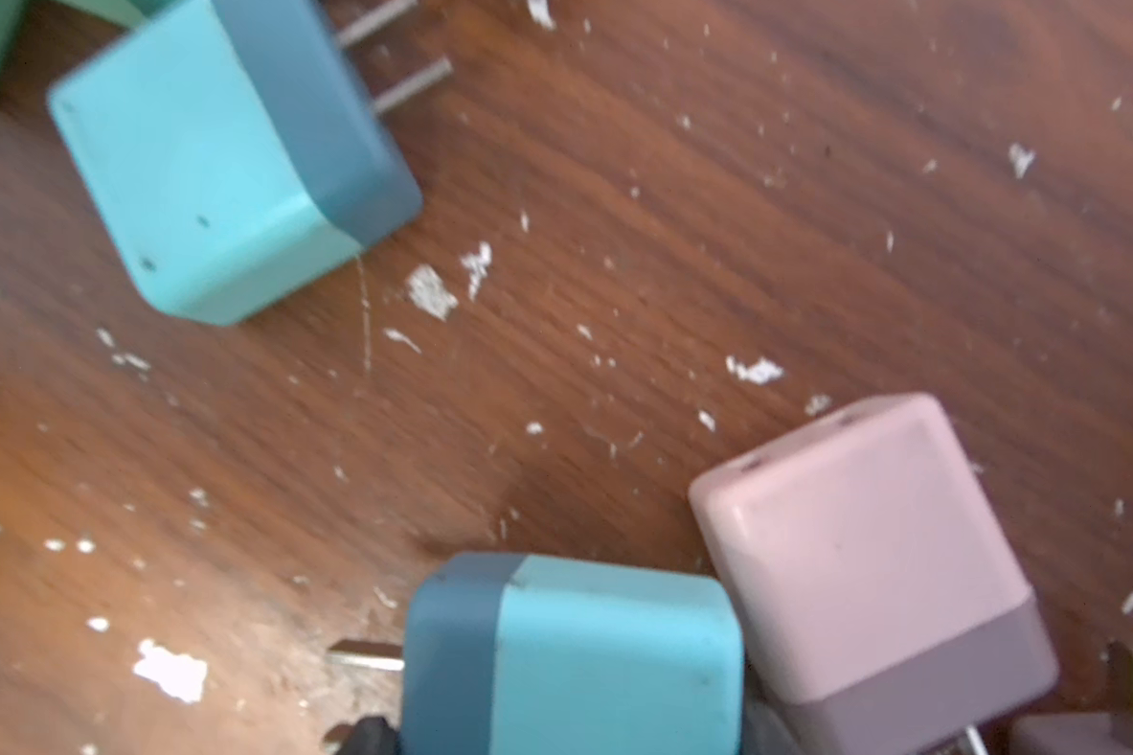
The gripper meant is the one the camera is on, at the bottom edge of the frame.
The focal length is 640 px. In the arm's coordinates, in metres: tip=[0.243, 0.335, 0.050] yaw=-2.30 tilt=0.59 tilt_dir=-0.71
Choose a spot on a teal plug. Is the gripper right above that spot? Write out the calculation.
Teal plug: pixel (613, 701)
Going straight down, the gripper lands at: (541, 752)
Error right in the image ≈ 0.010 m
Error up in the image ≈ 0.008 m
Image right, in the arm's axes = (cos(yaw), sin(yaw)) = (cos(-2.30), sin(-2.30)) = (-0.666, -0.746)
Image up, in the arm's axes = (-sin(yaw), cos(yaw)) = (0.746, -0.666)
Move = error right × image right + error up × image up = 0.010 × (-0.666, -0.746) + 0.008 × (0.746, -0.666) = (-0.001, -0.013) m
Goal = tip + move = (0.243, 0.335) + (-0.001, -0.013) = (0.242, 0.322) m
Distance to move = √((-0.001)² + (-0.013)²) = 0.013 m
Lined up (within 0.02 m)? 0.013 < 0.02, so yes
